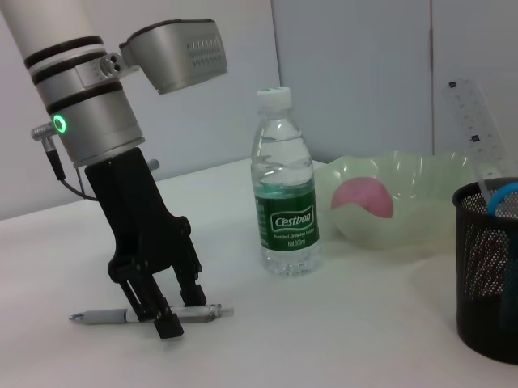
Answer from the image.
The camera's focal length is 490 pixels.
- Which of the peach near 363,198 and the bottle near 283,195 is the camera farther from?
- the peach
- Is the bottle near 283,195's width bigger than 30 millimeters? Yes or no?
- yes
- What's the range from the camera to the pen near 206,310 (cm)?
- about 42.5 centimeters
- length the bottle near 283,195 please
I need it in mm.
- about 179 millimeters
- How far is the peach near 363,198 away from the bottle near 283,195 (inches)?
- about 4.6 inches
